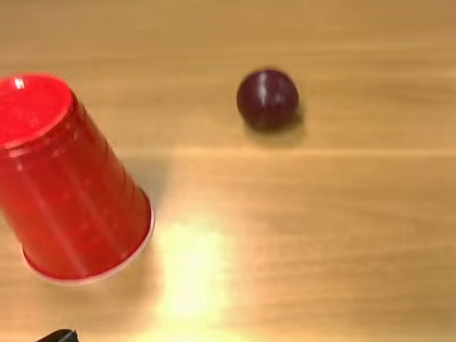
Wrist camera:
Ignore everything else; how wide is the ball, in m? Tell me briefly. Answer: Just about 0.052 m.
